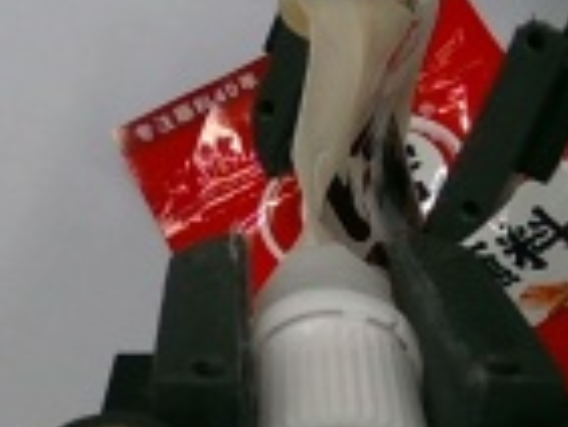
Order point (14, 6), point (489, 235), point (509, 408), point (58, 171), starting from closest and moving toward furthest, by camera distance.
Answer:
point (509, 408), point (489, 235), point (58, 171), point (14, 6)

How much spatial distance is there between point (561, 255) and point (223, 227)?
0.413 feet

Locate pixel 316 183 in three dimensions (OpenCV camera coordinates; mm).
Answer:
(4, -4, 109)

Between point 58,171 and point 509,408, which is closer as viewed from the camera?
point 509,408

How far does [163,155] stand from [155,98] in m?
0.039

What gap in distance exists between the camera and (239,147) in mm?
357

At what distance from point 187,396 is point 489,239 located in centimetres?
26.6

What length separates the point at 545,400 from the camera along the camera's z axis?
7.6 centimetres

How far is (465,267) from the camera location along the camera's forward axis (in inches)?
3.90

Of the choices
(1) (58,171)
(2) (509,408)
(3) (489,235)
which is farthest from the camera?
(1) (58,171)

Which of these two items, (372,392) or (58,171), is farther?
(58,171)

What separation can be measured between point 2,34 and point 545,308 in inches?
10.96

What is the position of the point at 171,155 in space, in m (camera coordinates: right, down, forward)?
(-0.047, -0.024, 0.356)

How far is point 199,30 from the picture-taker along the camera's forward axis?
0.402m

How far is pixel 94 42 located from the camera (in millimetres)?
405

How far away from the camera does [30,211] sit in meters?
0.360

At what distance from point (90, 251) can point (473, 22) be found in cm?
18.3

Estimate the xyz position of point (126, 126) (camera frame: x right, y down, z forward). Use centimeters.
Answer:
(-6.6, -3.6, 36.0)

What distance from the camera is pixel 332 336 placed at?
0.298 feet

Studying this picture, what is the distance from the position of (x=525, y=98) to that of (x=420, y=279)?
0.061 m

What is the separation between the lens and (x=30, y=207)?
0.361 metres

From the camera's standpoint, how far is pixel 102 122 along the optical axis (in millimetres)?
380
